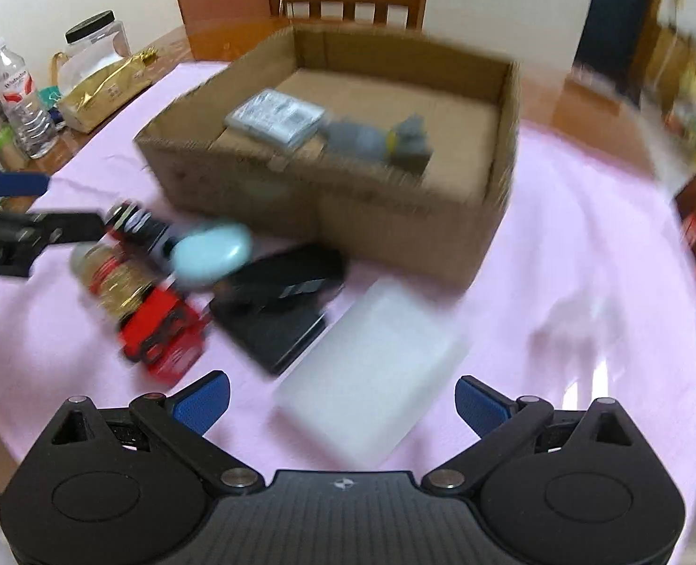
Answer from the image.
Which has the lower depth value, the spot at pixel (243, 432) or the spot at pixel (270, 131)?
the spot at pixel (243, 432)

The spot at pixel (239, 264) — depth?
~22.2 centimetres

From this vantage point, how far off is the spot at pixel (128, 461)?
~5.2 centimetres

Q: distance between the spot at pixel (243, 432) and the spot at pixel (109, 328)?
~13.3 centimetres

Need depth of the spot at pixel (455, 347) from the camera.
~20.1 centimetres

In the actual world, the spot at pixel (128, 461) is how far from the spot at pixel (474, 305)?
~20.8 centimetres

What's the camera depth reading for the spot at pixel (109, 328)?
~21.4 centimetres

